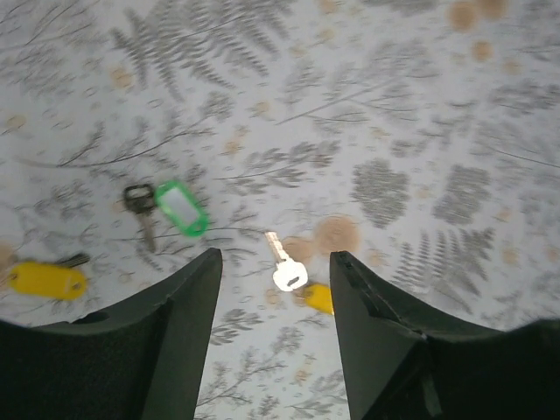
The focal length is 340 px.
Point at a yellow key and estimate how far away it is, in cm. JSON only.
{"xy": [47, 280], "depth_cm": 23.9}
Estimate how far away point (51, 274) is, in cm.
24.0
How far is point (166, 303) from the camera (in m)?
0.085
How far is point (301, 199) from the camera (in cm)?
29.1
